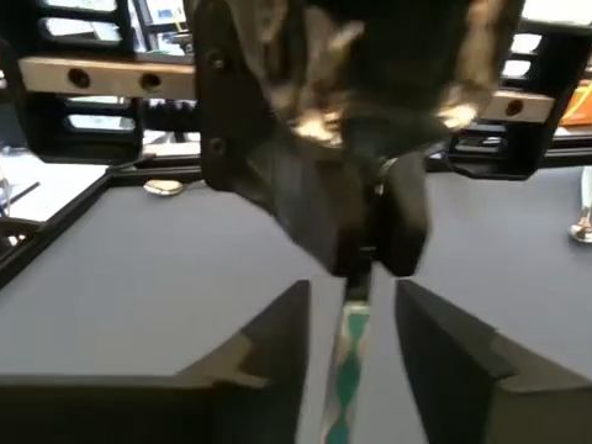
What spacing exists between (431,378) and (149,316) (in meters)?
0.33

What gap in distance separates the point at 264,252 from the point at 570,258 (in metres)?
0.30

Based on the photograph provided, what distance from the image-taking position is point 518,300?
1.072 feet

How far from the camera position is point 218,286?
1.268 ft

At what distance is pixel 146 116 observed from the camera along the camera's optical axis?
0.14 metres

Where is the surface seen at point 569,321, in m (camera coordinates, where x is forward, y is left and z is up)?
(0.302, -0.216, -0.078)

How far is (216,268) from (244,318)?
0.08 metres

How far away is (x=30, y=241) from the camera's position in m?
0.48

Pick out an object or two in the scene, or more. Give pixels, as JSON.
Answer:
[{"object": "pale blue-green handle", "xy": [347, 352]}]

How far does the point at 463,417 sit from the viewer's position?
0.07m

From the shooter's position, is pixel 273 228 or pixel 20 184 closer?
pixel 273 228

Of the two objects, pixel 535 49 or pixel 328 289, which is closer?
pixel 535 49

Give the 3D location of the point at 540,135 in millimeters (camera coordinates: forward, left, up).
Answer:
(146, -93, 33)

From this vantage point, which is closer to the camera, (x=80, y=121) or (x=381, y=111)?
(x=381, y=111)

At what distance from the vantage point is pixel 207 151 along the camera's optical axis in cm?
12.0

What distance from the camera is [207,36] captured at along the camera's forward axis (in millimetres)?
107

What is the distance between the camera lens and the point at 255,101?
0.11 m

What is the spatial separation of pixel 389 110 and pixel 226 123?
0.172ft
